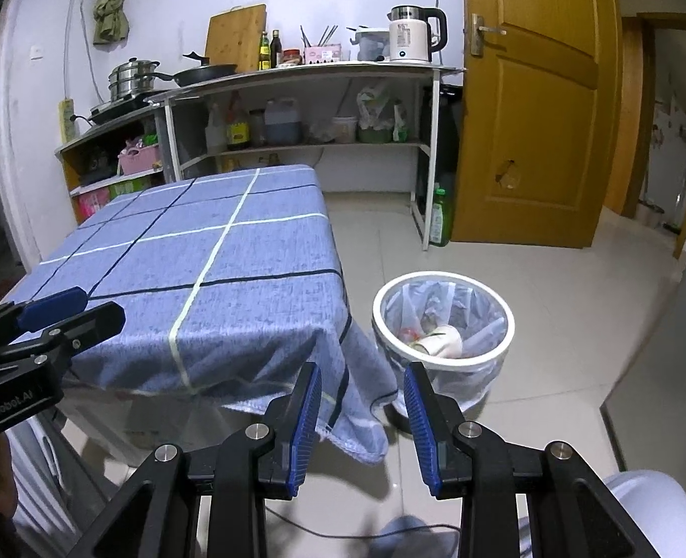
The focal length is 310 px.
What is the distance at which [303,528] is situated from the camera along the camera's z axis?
1.356 feet

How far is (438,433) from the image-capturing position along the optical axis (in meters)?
0.074

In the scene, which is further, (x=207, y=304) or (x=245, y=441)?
(x=207, y=304)

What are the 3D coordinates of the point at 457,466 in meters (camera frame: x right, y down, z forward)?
(0.028, 0.046, 0.063)

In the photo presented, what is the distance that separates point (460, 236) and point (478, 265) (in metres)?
0.195

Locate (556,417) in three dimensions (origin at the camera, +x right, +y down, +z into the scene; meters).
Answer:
(0.497, 0.320, 0.544)

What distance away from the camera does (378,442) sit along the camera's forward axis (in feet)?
0.863

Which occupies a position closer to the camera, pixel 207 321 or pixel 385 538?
pixel 207 321

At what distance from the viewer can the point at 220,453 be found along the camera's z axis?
66 millimetres

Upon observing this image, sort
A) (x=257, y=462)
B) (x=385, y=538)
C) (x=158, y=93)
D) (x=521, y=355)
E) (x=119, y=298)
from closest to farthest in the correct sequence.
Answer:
1. (x=257, y=462)
2. (x=119, y=298)
3. (x=385, y=538)
4. (x=521, y=355)
5. (x=158, y=93)

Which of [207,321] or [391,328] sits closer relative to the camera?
[207,321]

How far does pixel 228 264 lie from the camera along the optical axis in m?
0.336

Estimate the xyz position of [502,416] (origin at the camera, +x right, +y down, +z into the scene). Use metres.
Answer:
(0.351, 0.303, 0.573)

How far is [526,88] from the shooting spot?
0.893 m

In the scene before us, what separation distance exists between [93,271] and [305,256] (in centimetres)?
32.6

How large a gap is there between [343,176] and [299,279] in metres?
1.337

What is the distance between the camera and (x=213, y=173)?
1.457 m

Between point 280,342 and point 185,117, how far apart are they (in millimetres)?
1310

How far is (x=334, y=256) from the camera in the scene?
1.151ft

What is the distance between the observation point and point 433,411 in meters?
0.084

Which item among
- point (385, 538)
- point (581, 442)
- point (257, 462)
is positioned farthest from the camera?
point (581, 442)

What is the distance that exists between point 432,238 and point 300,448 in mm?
1249
